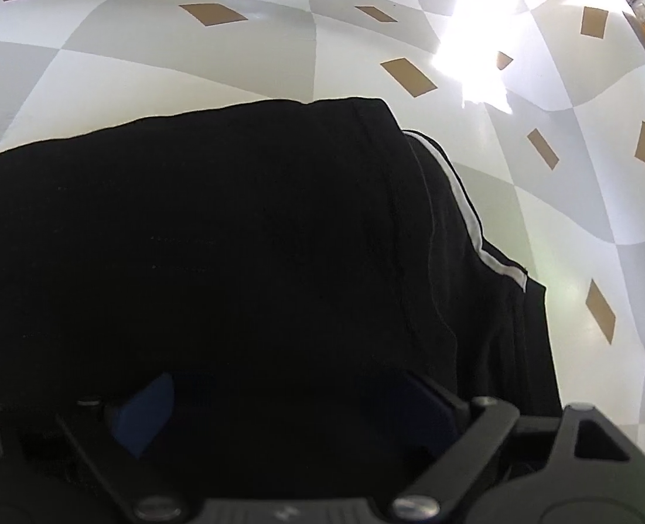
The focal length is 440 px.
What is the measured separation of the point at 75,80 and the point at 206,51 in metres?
0.093

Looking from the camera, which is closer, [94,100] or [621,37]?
[94,100]

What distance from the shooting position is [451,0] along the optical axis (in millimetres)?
583

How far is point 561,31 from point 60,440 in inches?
26.24

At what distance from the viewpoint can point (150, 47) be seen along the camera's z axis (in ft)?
0.825

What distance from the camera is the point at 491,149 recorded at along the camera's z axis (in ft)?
1.137

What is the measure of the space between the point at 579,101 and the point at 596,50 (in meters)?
0.077

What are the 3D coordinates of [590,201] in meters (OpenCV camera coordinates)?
(0.290, -0.066, 0.405)

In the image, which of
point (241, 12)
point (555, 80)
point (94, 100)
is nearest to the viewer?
point (94, 100)

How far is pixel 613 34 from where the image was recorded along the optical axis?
0.403m

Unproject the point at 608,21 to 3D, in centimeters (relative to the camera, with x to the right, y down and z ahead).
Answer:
(37.2, -30.8, 40.7)

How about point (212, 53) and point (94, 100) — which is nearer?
point (94, 100)

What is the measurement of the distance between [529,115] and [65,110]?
45.7 centimetres

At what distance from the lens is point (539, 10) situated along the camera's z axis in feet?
1.681

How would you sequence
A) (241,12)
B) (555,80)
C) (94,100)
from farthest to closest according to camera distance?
(555,80)
(241,12)
(94,100)

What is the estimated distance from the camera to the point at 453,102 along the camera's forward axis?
1.188 feet

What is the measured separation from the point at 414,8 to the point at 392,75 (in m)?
0.307

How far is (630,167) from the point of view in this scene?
397mm

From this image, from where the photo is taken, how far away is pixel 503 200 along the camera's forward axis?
314mm

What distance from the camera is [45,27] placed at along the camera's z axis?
0.743ft

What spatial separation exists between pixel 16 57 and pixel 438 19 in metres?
0.550

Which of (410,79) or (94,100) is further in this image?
(410,79)

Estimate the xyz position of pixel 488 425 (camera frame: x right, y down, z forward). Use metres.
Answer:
(0.036, 0.034, 0.083)
